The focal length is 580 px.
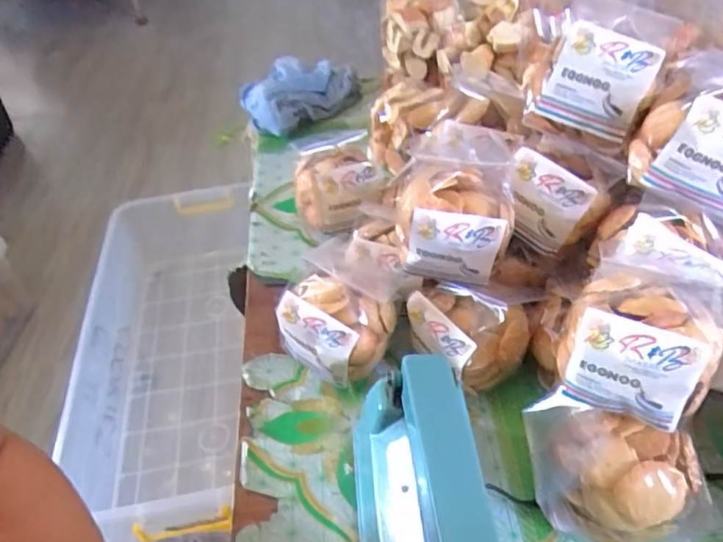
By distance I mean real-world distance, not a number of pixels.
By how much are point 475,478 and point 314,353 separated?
0.18 meters

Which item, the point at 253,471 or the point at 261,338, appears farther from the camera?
the point at 261,338

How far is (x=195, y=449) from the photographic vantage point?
1156mm

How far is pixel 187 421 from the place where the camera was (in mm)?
1197

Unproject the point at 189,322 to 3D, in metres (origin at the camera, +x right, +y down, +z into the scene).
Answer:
(-0.419, 0.126, 1.416)

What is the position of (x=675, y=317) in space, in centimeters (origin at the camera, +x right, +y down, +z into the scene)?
(19.4, 2.9, 35.9)

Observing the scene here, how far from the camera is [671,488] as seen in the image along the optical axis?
360 mm

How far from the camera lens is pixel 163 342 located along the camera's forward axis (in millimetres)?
1360

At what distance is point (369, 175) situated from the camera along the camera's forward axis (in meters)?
0.62

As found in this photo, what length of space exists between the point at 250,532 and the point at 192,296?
1.17m

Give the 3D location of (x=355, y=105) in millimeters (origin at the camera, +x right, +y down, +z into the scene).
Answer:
(-9, -242, 847)

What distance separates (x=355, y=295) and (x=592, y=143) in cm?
22.9

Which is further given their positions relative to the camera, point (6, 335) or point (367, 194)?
point (6, 335)

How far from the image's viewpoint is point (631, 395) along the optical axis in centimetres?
36.3

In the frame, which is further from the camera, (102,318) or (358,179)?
(102,318)

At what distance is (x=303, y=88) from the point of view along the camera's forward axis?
32.51 inches

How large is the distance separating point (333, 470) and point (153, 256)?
4.077ft

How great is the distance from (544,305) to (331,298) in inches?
6.96

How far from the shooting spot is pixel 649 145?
0.42 metres

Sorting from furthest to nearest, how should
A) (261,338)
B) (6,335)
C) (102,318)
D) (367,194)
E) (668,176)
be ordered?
(6,335)
(102,318)
(367,194)
(261,338)
(668,176)

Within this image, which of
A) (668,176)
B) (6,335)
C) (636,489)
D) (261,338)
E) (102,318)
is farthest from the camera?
(6,335)

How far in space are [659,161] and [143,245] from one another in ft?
4.52

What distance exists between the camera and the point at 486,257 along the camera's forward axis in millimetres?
455
